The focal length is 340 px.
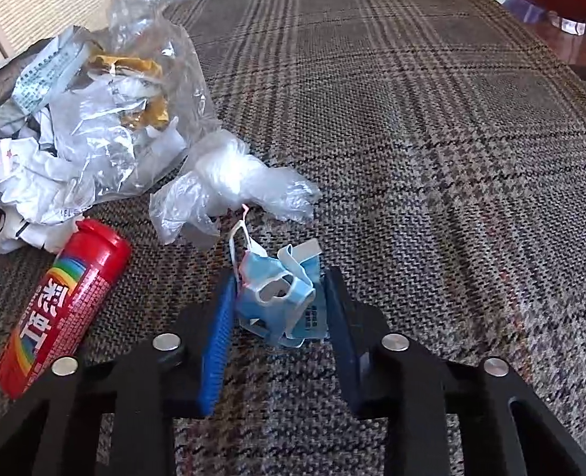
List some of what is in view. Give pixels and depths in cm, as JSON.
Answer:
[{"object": "crumpled face mask", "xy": [280, 302], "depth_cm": 11.2}, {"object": "wadded plastic glove", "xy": [228, 185], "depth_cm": 13.4}, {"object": "worktop", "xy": [417, 119], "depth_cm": 17.8}]

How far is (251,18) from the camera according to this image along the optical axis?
0.991ft

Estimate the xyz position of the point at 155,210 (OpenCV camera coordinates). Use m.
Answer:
(-0.054, -0.010, 0.128)

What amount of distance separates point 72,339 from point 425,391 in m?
0.133

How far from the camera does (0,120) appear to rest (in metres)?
0.147

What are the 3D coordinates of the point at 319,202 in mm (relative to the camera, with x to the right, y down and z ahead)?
(12, -16, 156)

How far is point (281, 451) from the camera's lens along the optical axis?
0.334 ft

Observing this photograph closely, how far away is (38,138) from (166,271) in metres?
0.120

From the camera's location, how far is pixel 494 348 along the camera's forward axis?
10.7 centimetres

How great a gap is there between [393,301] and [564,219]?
0.097m

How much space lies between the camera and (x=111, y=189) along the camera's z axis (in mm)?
147

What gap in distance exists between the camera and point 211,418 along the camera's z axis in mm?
111

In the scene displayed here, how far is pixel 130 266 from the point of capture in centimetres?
15.3

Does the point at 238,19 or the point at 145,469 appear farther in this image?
the point at 238,19

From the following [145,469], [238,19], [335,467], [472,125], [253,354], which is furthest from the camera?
[238,19]

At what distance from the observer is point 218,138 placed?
13.7cm

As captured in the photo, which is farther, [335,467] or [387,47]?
[387,47]

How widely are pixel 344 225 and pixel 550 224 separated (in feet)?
0.329
